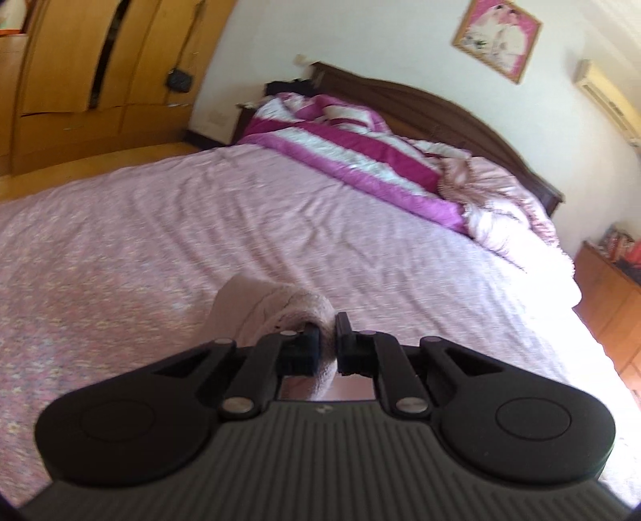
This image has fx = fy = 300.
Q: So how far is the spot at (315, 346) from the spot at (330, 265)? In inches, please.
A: 16.8
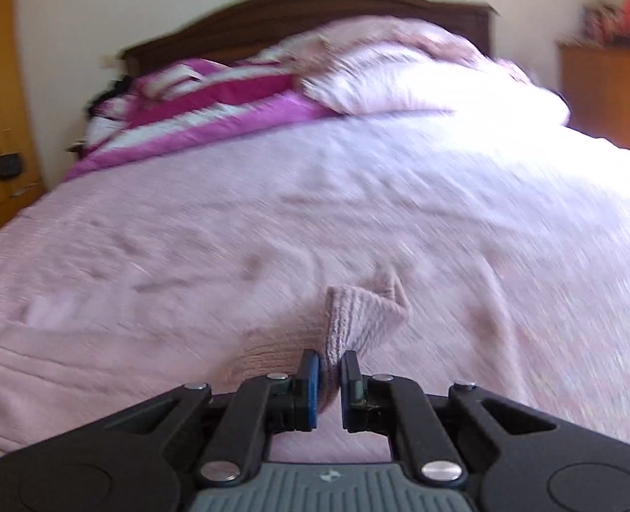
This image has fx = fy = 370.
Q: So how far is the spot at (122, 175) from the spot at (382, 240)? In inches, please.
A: 37.0
